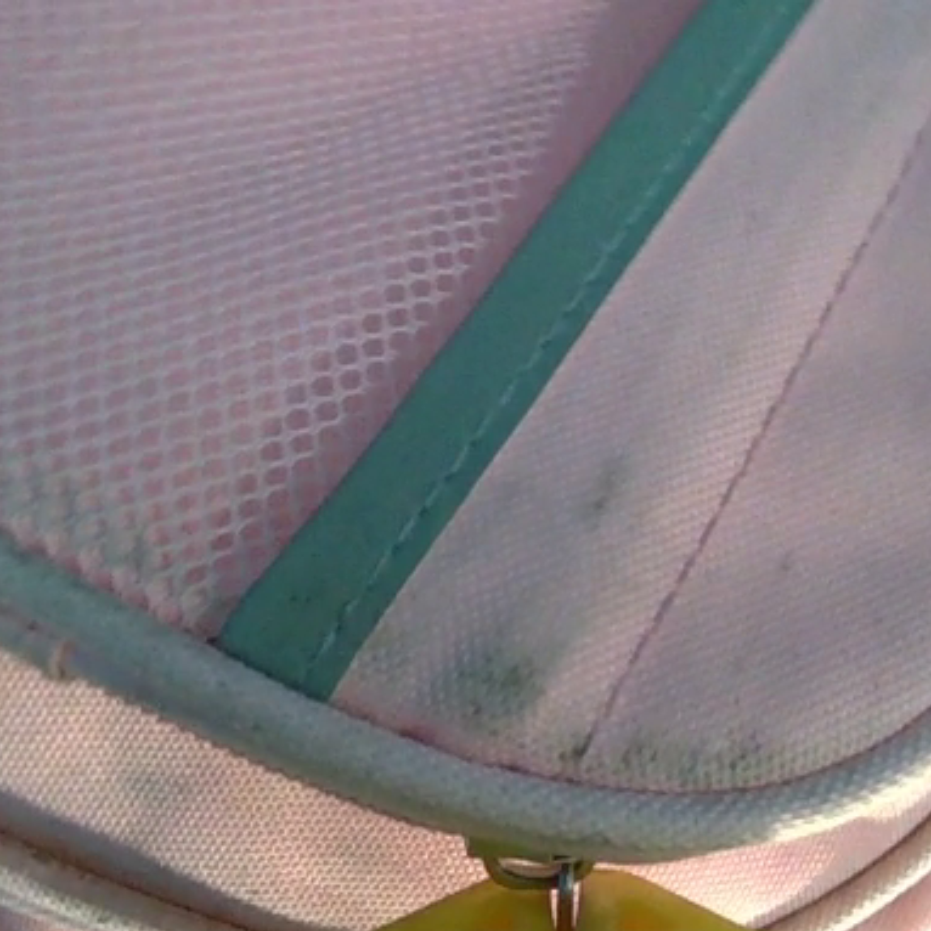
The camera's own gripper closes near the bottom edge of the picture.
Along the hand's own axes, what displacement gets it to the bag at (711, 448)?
13 mm to the right / 45 mm up / 14 mm forward
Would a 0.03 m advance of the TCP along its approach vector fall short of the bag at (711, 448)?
no
